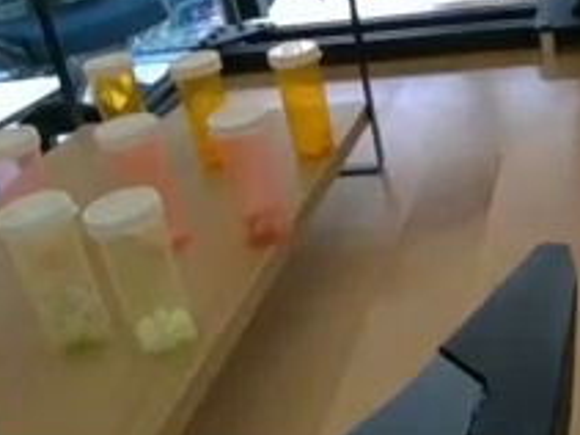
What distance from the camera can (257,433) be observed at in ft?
1.293

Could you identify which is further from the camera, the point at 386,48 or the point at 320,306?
the point at 386,48

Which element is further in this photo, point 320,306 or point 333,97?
point 333,97

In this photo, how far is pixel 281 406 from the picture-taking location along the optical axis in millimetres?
406

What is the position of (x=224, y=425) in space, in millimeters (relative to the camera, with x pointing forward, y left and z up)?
(406, 25, -87)

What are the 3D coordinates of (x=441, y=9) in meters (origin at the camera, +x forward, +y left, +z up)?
(0.812, -0.139, 0.193)

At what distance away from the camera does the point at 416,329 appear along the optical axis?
1.408ft

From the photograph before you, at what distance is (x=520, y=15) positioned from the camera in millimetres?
770

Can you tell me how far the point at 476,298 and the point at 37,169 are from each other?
218 mm

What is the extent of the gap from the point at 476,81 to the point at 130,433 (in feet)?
1.546

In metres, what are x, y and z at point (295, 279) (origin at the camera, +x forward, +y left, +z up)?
(0.502, -0.005, -0.033)

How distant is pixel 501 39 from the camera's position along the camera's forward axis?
758 millimetres

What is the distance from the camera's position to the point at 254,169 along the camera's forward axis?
499mm

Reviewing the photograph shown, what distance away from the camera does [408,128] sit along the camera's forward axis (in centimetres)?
65.8

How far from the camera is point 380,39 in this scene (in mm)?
794

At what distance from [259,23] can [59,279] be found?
53.2cm

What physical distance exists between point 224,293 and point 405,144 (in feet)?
0.853

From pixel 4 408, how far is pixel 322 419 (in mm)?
119

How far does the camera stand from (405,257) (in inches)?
19.40

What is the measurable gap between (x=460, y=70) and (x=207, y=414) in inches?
16.96
